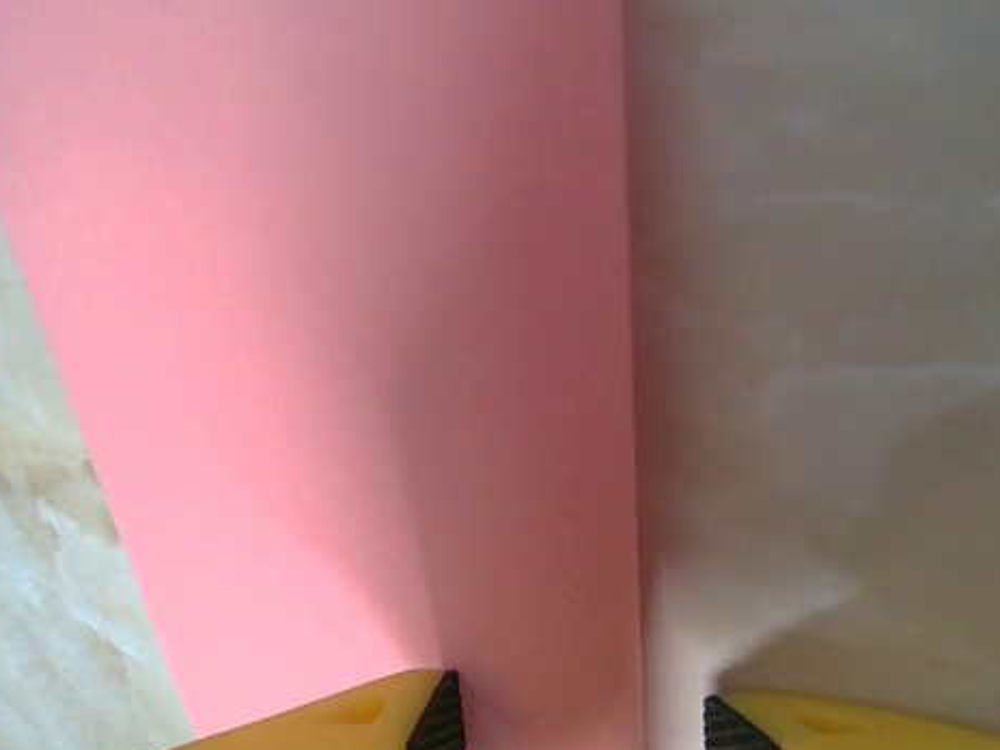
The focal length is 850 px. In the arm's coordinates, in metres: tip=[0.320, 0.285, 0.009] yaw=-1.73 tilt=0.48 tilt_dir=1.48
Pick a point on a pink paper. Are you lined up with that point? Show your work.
Pink paper: at (292, 110)
Where the gripper would land: (611, 696)
Error right in the image ≈ -0.033 m
Error up in the image ≈ 0.061 m
Image right, in the arm's axes = (cos(yaw), sin(yaw)) = (cos(-1.73), sin(-1.73)) = (-0.159, -0.987)
Image up, in the arm's axes = (-sin(yaw), cos(yaw)) = (0.987, -0.159)
Move = error right * image right + error up * image up = -0.033 * (-0.159, -0.987) + 0.061 * (0.987, -0.159) = (0.065, 0.023) m
New position = tip + move = (0.320, 0.285) + (0.065, 0.023) = (0.385, 0.308) m
Distance to move = sqrt(0.065^2 + 0.023^2) = 0.069 m
Lined up (within 0.02 m)? 0.069 >= 0.02, so no
